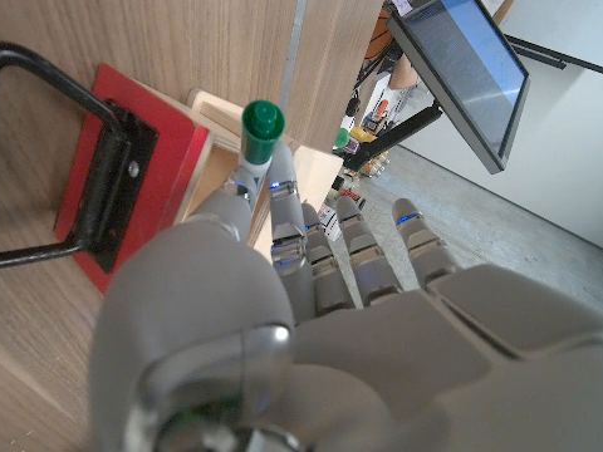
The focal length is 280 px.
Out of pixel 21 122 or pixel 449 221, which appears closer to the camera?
pixel 21 122

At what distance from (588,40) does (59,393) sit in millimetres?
2211

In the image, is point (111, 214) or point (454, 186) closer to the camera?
point (111, 214)

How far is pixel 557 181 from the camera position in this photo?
195.3cm

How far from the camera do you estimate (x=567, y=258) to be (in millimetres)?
1880

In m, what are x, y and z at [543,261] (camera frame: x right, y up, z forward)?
(1.393, -0.199, 1.789)

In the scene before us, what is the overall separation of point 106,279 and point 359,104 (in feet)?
4.126

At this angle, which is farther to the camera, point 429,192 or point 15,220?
point 429,192

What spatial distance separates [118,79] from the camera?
154 mm

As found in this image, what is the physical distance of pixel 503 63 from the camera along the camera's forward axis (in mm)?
930

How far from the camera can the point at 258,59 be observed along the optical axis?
0.287 m

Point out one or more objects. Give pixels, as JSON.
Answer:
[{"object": "green-capped marker", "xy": [259, 132]}]

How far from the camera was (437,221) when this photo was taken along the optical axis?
5.864ft

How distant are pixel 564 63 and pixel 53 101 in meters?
2.102

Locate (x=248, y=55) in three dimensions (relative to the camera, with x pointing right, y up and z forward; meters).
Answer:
(-0.053, 0.151, 0.272)

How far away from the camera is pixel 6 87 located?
0.418 ft

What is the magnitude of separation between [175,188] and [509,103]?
94.8 centimetres

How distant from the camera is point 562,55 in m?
1.540
